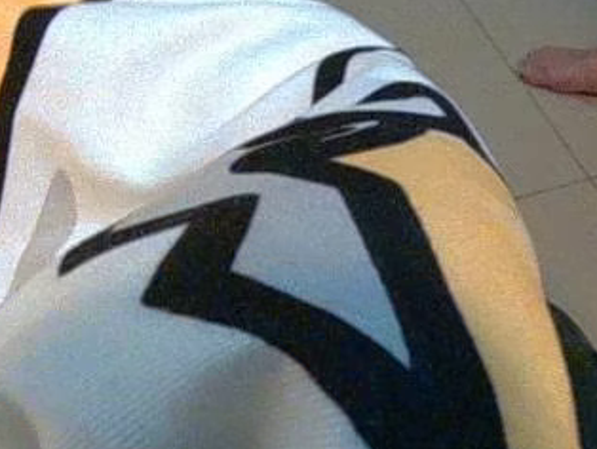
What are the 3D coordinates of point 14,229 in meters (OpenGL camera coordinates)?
(-0.055, -0.001, -0.159)

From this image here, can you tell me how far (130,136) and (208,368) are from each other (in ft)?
0.33

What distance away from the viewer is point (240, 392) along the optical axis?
6.1 cm

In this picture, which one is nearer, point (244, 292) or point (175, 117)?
point (244, 292)

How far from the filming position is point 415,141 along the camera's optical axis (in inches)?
3.18

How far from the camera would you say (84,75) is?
0.16 meters

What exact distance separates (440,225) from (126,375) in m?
0.03

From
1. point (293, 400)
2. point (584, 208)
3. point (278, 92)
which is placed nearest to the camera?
point (293, 400)

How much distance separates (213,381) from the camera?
6.1 cm

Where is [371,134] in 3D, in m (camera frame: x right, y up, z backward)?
(0.008, 0.010, -0.085)

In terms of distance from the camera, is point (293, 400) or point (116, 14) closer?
point (293, 400)

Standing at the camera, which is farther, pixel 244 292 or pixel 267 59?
pixel 267 59

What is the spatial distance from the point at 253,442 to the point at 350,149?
0.03 meters

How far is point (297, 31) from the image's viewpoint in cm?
16.3

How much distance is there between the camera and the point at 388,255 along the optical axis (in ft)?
0.21

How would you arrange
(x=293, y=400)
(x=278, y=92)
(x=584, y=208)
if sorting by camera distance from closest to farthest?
1. (x=293, y=400)
2. (x=278, y=92)
3. (x=584, y=208)

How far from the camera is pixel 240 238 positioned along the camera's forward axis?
2.65 inches

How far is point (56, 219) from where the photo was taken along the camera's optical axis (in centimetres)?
15.6

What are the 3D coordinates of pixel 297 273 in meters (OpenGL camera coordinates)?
(0.000, -0.004, -0.064)

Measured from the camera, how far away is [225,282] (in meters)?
0.06

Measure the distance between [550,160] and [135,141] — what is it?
2.908 ft
